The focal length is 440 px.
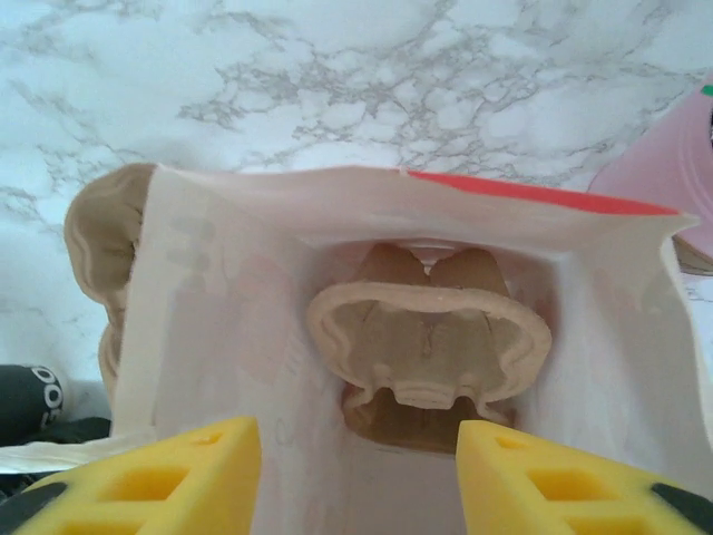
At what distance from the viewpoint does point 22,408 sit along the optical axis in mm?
338

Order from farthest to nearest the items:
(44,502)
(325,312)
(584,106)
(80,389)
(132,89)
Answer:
(132,89), (80,389), (584,106), (325,312), (44,502)

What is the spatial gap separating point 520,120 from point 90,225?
363 millimetres

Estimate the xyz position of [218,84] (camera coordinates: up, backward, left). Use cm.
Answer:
(17.3, -40.4, 12.7)

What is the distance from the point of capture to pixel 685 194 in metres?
0.203

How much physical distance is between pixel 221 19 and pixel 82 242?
0.242 meters

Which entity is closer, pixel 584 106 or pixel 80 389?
pixel 584 106

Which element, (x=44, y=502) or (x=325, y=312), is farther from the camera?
(x=325, y=312)

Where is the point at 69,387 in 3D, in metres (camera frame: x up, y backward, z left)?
(-0.105, -0.392, 0.258)

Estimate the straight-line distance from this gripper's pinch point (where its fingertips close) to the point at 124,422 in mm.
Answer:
53

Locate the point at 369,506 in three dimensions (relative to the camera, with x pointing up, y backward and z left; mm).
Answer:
(-173, -321, -10)

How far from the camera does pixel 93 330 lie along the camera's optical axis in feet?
1.300

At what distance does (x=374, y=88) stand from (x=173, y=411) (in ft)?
1.098

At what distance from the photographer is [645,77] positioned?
339 mm

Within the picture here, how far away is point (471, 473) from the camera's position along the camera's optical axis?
82mm

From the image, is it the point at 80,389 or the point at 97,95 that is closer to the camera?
the point at 80,389

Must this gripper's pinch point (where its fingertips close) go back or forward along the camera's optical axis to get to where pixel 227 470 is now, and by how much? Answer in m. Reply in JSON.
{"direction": "back", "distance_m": 0.020}

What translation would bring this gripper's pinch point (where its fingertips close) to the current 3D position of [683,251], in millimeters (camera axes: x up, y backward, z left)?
(47, -141, -175)

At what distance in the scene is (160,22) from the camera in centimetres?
42.4

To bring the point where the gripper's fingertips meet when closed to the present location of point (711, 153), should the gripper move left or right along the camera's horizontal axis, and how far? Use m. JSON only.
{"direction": "right", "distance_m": 0.147}

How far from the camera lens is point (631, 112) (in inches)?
13.31

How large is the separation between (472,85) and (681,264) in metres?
0.209

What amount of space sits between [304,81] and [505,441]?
376 millimetres

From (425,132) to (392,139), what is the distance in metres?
0.027

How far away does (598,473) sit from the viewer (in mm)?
67

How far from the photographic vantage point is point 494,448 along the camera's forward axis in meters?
0.075

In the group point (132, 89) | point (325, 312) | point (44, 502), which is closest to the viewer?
point (44, 502)
